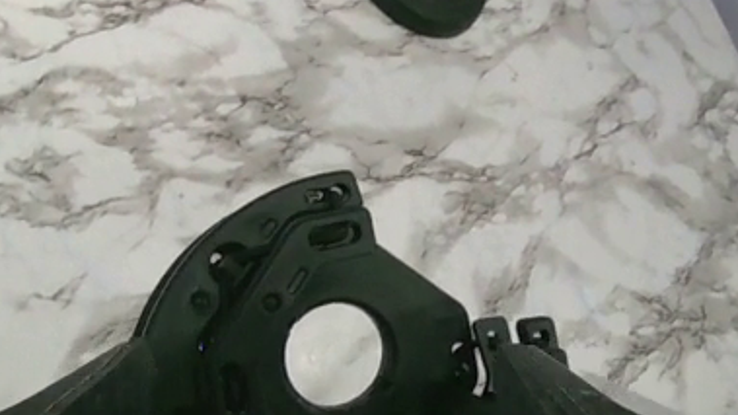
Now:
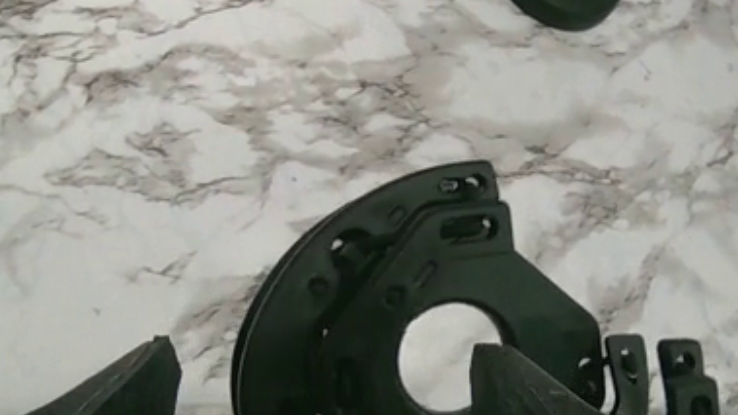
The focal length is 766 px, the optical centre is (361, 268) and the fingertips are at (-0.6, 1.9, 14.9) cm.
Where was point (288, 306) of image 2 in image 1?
[174, 321]
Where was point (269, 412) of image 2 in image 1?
out of view
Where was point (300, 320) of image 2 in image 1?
[186, 333]
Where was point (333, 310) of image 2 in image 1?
[216, 321]
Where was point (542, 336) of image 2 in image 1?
[416, 326]
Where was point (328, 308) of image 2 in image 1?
[211, 320]
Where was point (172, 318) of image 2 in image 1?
[67, 342]
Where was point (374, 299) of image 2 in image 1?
[253, 306]
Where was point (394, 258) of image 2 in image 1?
[268, 267]
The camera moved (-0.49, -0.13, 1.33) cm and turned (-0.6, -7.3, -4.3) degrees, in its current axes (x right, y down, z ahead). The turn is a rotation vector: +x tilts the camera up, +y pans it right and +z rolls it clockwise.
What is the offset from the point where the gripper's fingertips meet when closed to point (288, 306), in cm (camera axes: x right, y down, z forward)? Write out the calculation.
Same point in image 1: (174, 321)
Lens distortion: small
Corrected for the turn = (174, 321) rotated by (0.6, 7.3, 4.3) degrees = (272, 302)
Shift in x = 272 - 288 = -16 px
Pixels from centre = 272 - 361 = -89 px
Depth = (focal length * move right - pixels from centre * move ahead) / shift = (766 * (-0.49) - (-89) * 1.33) / (-16) = (-375.34 - (-118.37)) / (-16) = -256.97 / (-16) = 16.1 cm
Right of the camera = (x - centre x) * depth / focal length = (288 - 361) * 16.1 / 766 = -1.5 cm
Down from the camera = (y - centre y) * depth / focal length = (306 - 268) * 16.1 / 766 = 0.8 cm
Offset = (right, down, depth) - fingertips = (-1.5, 0.8, 16.1) - (-0.6, 1.9, 14.9) = (-0.9, -1.1, 1.2) cm
Would the fingertips close on that exact spot? no
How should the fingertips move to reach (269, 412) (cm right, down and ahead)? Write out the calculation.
Same point in image 1: out of view, so can't triangulate
Estimated depth ≈ 15.6 cm
Right of the camera = (x - centre x) * depth / focal length = (269 - 361) * 15.6 / 766 = -1.9 cm
Down from the camera = (y - centre y) * depth / focal length = (412 - 268) * 15.6 / 766 = 2.9 cm
Offset = (right, down, depth) - fingertips = (-1.9, 2.9, 15.6) - (-0.6, 1.9, 14.9) = (-1.3, 1.0, 0.7) cm
Would the fingertips close on that exact spot? maybe
